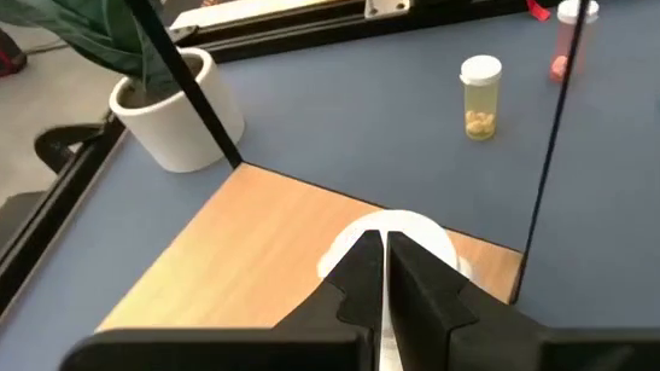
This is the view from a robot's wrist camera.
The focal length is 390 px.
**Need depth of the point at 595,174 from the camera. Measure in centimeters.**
25.6cm

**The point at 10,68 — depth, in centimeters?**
310.1cm

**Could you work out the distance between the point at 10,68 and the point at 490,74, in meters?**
3.930m

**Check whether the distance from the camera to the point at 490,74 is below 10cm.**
nope

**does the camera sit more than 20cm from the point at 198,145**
yep

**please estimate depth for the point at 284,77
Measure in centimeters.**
43.4cm

